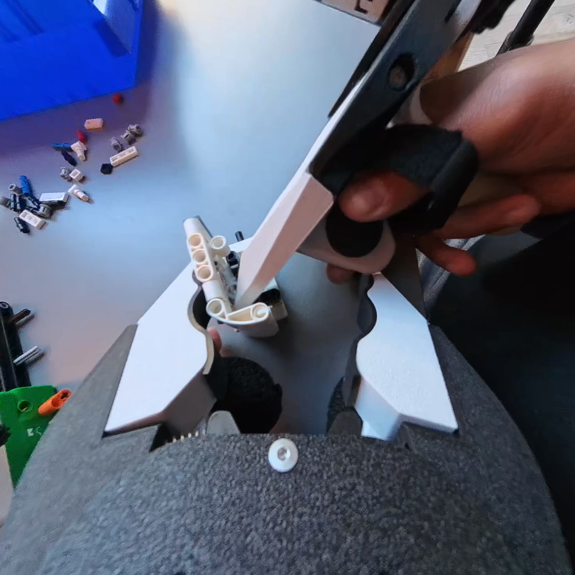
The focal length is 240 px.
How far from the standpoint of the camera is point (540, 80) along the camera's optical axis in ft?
0.255

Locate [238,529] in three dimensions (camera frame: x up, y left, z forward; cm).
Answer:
(-4.1, 0.8, 4.1)

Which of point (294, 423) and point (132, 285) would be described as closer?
point (294, 423)

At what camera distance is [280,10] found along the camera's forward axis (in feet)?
0.766

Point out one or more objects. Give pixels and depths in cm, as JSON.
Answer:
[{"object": "orange connector", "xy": [54, 401], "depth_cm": 14.6}, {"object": "grey table", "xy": [233, 124], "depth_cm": 20.2}, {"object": "white Lego sub-assembly", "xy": [217, 280], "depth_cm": 10.3}, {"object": "blue bin", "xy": [62, 53], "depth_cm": 20.0}]

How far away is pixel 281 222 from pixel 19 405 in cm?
18.2

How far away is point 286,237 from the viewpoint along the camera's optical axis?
0.094m

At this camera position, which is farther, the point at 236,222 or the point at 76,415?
the point at 236,222

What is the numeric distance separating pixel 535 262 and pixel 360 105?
12.8 centimetres

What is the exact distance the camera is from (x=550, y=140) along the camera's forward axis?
86mm

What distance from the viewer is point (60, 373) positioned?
162mm

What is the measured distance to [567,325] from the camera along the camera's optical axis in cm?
11.5

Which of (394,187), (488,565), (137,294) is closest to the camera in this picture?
(488,565)

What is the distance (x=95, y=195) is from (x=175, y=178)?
7.2 centimetres

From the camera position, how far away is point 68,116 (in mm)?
237

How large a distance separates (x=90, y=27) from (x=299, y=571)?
0.325 meters

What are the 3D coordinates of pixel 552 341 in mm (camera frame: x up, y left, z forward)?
(-26, -129, 117)

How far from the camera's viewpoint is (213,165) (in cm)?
19.3
